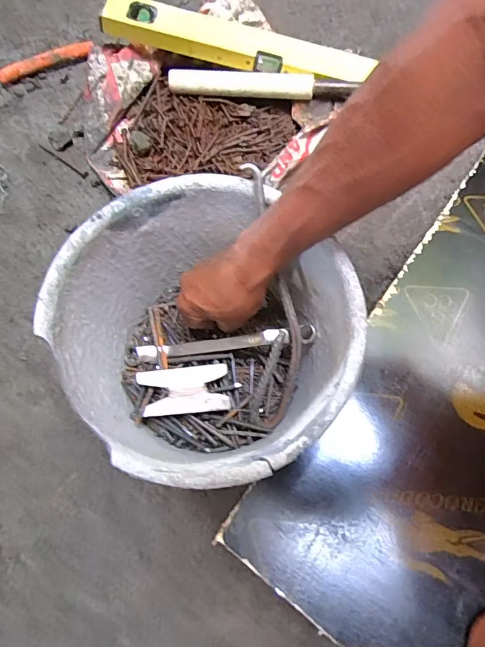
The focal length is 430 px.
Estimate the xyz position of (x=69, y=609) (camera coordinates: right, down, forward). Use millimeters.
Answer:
(-184, 305, 455)

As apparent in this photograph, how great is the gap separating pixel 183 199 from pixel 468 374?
38.6 centimetres

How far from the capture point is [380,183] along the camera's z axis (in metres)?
0.291

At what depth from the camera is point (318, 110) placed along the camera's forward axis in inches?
25.66

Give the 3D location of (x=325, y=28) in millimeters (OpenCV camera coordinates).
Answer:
(146, -515, 746)

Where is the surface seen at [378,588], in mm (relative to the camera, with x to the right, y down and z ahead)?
(140, 273, 439)

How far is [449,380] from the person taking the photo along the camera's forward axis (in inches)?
20.08

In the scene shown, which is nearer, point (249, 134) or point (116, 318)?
point (116, 318)

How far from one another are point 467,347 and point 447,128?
1.111ft

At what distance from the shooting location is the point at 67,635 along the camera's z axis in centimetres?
44.7

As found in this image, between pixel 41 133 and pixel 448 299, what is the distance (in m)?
0.634

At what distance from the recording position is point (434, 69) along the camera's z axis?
23.5 centimetres

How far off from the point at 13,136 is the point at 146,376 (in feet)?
1.486

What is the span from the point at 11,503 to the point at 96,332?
229 mm

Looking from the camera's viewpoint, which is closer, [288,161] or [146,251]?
[146,251]

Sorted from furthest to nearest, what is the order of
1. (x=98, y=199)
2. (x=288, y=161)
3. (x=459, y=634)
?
(x=98, y=199) → (x=288, y=161) → (x=459, y=634)

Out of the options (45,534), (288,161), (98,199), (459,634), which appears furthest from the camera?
(98,199)

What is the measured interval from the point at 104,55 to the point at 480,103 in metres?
0.570

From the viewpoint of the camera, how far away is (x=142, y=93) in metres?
0.646

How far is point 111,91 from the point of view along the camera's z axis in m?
0.616

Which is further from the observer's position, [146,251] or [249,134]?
[249,134]

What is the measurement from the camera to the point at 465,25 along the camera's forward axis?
219 millimetres

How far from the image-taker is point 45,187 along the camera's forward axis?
622mm
